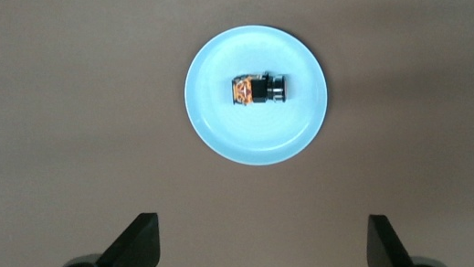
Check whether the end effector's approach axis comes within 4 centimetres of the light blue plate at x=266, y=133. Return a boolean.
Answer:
True
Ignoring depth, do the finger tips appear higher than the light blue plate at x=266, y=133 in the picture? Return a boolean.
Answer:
False
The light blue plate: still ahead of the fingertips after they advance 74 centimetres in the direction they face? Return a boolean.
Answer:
False
